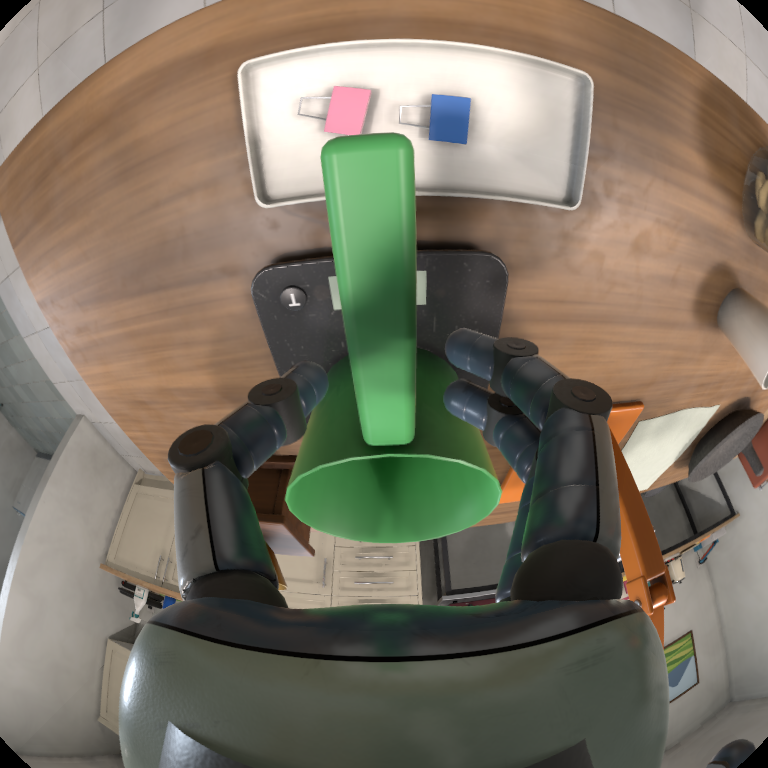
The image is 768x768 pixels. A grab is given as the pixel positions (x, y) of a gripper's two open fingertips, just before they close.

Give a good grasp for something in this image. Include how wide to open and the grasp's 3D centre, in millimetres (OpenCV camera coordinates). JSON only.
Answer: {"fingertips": [[422, 27], [424, 68]], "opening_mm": 28, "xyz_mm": [21, -178, 97]}

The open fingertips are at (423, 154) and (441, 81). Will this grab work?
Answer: Yes

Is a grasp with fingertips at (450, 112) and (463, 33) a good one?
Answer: No

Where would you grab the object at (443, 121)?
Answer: [[444, 88], [446, 153]]

